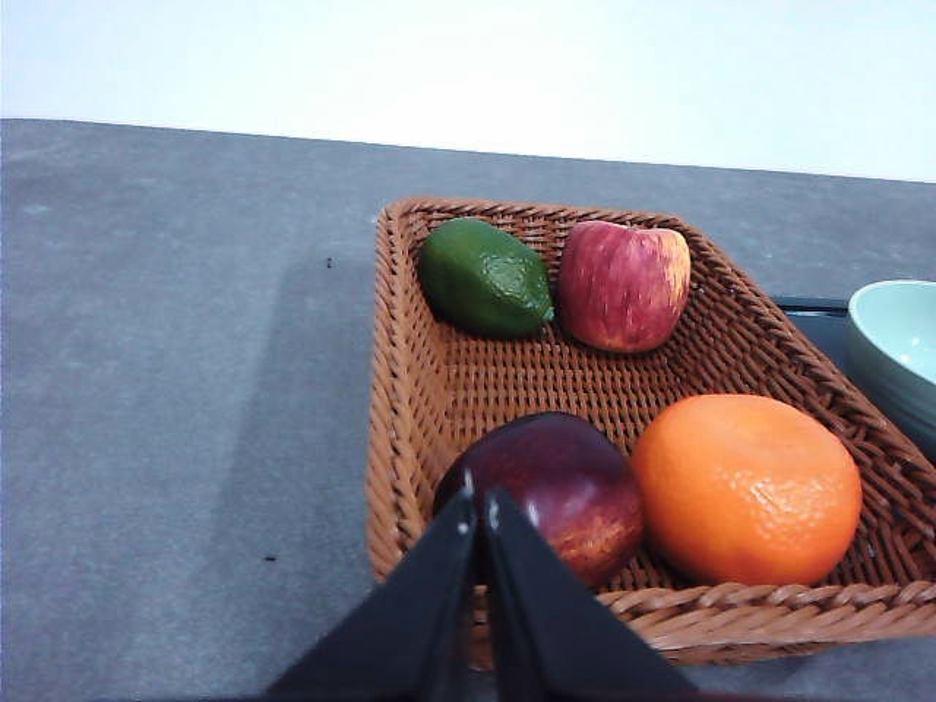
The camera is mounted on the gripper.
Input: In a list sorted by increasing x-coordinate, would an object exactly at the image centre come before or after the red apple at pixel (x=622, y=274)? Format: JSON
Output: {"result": "before"}
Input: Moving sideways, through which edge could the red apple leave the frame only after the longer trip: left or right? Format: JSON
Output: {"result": "left"}
